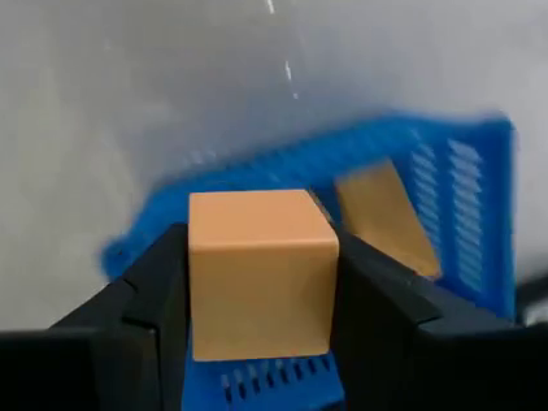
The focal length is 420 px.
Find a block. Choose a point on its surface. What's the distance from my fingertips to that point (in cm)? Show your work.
Where the fingertips would meet: pixel (264, 245), depth ≈ 10.9 cm
Block: pixel (261, 234), depth ≈ 8.9 cm
Forward = object depth - fingertip depth = 8.9 - 10.9 = -2.0 cm
Right of the fingertips ≈ -0.3 cm
Down from the fingertips ≈ -0.5 cm
Total distance = sqrt(forward^2 + right^2 + down^2) = sqrt((-2.0)^2 + (-0.3)^2 + (-0.5)^2) = 2.1 cm
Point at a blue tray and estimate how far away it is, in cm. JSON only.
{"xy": [449, 155], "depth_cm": 16.8}
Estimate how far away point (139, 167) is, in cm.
19.6
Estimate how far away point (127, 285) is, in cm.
7.2
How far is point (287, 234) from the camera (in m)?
0.09
